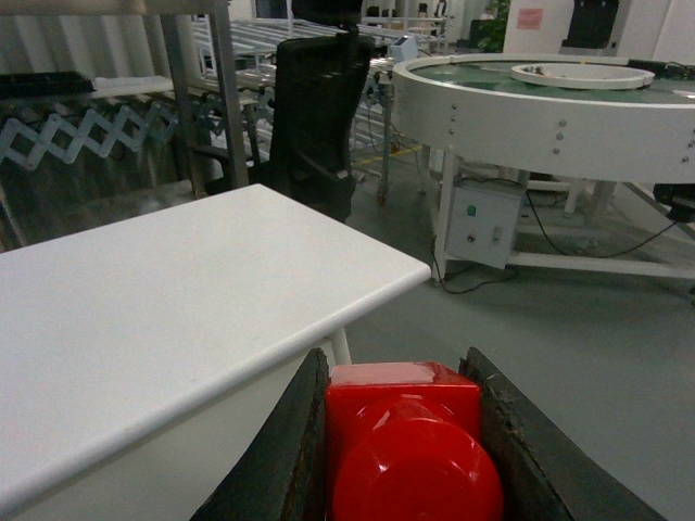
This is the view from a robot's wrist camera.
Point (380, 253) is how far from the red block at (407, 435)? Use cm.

approx. 62.8 centimeters

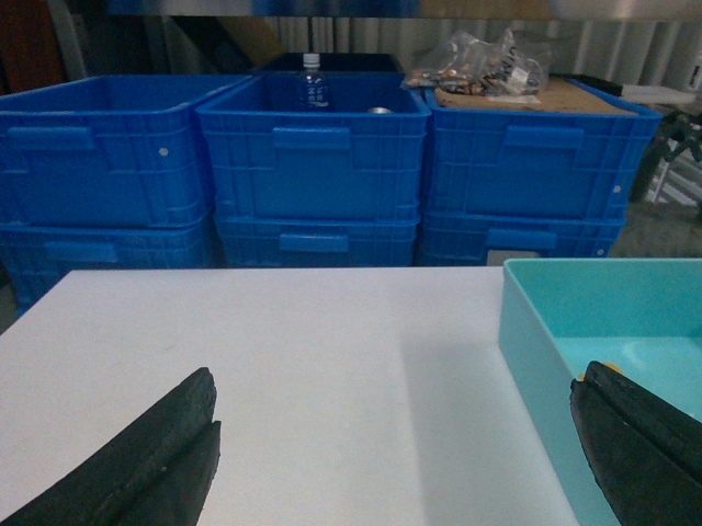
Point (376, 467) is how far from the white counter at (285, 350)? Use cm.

approx. 17.6 centimeters

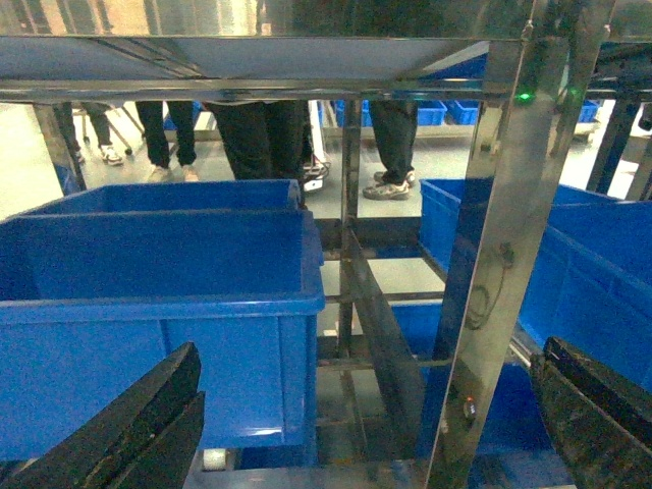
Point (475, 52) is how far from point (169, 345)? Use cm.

approx. 32.0 centimeters

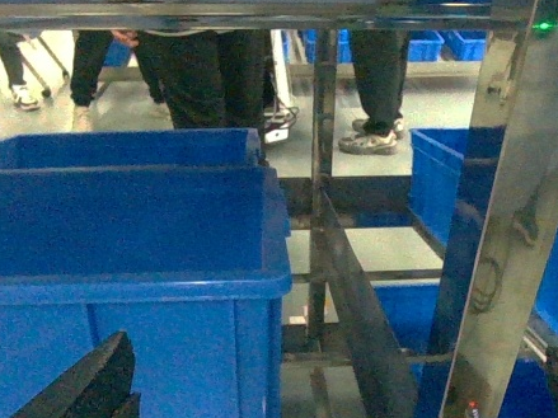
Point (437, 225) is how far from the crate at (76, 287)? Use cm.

approx. 73.4 centimeters

